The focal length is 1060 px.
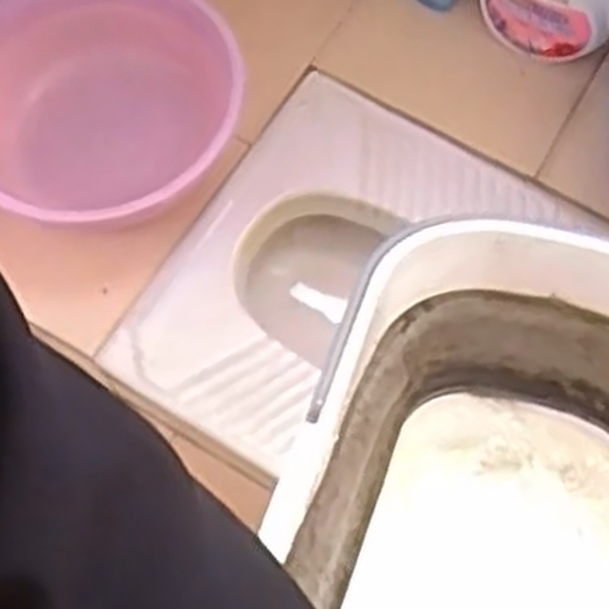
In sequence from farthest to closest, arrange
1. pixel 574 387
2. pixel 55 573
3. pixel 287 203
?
pixel 287 203 → pixel 574 387 → pixel 55 573

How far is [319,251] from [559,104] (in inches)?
13.49

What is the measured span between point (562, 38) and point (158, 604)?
1089 mm

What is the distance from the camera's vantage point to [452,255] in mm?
711

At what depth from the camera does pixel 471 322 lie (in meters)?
0.75

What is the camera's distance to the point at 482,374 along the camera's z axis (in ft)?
2.53

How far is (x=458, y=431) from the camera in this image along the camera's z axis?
2.592 feet

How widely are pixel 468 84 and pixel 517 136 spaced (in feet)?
0.29

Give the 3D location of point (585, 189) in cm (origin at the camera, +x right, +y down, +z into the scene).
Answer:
(33.5, -13.6, 124.3)

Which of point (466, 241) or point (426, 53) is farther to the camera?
point (426, 53)

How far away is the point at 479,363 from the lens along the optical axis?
2.515 ft

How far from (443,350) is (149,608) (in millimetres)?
564

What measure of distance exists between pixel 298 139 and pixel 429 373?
54.0cm

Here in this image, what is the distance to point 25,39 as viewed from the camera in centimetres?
123.1

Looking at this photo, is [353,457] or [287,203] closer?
[353,457]

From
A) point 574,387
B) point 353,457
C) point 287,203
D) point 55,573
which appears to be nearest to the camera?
point 55,573

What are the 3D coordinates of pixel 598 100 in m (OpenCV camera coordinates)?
(0.351, -0.243, 1.236)

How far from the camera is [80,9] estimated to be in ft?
3.99

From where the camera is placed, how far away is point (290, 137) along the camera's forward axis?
1241 mm

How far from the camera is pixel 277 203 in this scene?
3.962 ft

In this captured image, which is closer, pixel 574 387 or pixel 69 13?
pixel 574 387

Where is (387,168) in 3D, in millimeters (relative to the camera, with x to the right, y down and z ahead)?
(95, -156, 1210)

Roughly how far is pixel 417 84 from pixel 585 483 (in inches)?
26.61
